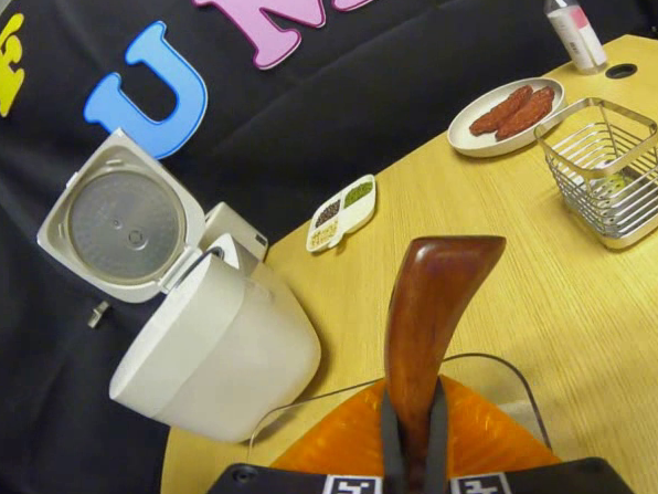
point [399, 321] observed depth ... 10.8 cm
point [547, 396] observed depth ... 19.2 cm
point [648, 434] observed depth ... 11.5 cm
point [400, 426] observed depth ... 10.9 cm
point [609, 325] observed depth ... 18.8 cm
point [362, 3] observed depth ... 54.1 cm
